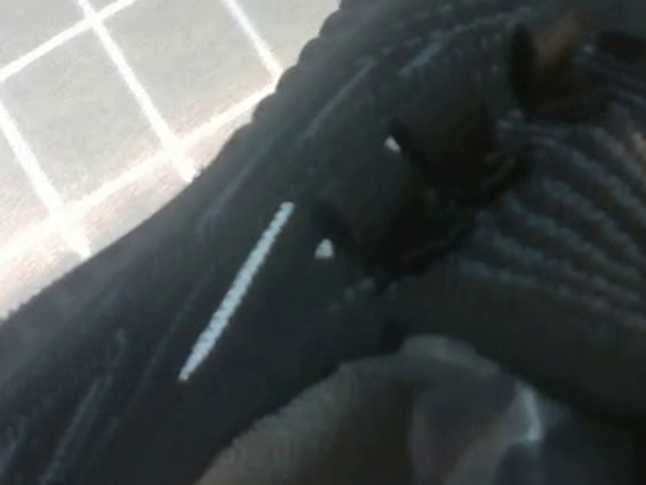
### Work out how far the point at 160,126 is from the camera's viewpoint. Use millimetres.
Somewhere near 368 mm.

### How far off is the point at 180,168 from whoever took this picture? Use millimetres.
Depth: 367 mm.

### What's the distance to the point at 136,150 from the camera position? Use millimetres.
It's 366 mm away.

### Depth estimate for the point at 64,164, please. Use millimetres.
Roughly 364 mm from the viewpoint.

### For this image, determine the depth of the point at 146,66. Use millimetres.
The camera is 369 mm from the point at 146,66.

### I'd like to know the distance between the point at 64,164 and the point at 146,66. Use millimetres.
Best guess: 39 mm.

### How far apart, point to point, are the point at 160,126 and the point at 118,162? Use millimetres.
It comes to 17 mm.

